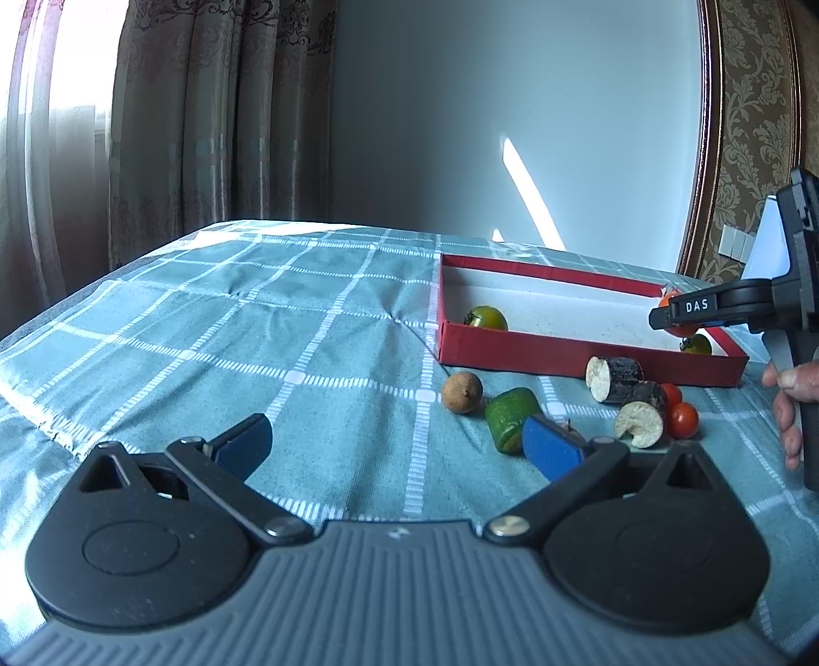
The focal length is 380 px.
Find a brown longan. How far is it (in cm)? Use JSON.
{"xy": [462, 392], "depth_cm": 22.0}
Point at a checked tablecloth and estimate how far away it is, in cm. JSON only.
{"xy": [287, 328], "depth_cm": 31.0}
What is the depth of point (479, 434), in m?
0.216
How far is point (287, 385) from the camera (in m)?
0.242
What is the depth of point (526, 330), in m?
0.341
